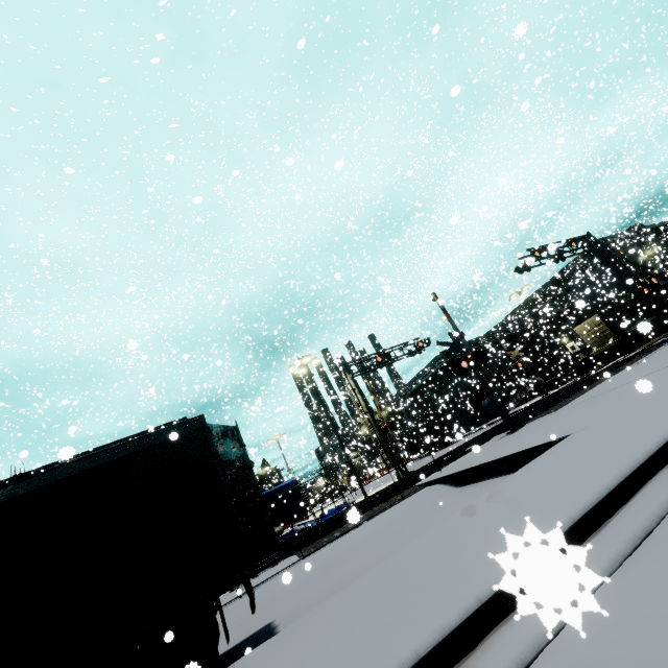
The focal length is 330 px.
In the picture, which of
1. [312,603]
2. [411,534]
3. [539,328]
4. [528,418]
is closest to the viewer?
[312,603]

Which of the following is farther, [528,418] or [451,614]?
[528,418]

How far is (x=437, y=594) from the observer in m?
3.12

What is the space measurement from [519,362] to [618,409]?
2642 cm

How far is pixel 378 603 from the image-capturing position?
359 cm

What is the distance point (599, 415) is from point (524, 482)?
385 cm

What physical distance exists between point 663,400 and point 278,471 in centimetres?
8036

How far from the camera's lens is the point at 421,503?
427 inches

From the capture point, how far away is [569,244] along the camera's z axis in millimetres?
23719

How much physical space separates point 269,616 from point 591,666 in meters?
7.95

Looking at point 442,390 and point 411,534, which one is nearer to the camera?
point 411,534

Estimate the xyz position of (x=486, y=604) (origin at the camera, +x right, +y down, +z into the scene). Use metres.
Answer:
(1.20, 2.13, 2.62)

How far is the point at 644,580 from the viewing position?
235 centimetres

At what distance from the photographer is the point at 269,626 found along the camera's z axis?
6.86 metres

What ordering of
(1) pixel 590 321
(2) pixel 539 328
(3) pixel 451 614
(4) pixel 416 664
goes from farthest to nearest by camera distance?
(2) pixel 539 328 → (1) pixel 590 321 → (3) pixel 451 614 → (4) pixel 416 664

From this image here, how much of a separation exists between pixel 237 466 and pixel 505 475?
7334mm

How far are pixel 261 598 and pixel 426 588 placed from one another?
7.81m

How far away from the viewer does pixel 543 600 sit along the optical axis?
1.98ft

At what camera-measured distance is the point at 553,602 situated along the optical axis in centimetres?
60

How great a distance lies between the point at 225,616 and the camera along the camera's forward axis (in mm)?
8797

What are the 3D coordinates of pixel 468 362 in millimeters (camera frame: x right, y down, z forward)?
(6177, 1322, 15383)

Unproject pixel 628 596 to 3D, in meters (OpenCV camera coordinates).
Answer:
(2.01, 1.79, 2.28)
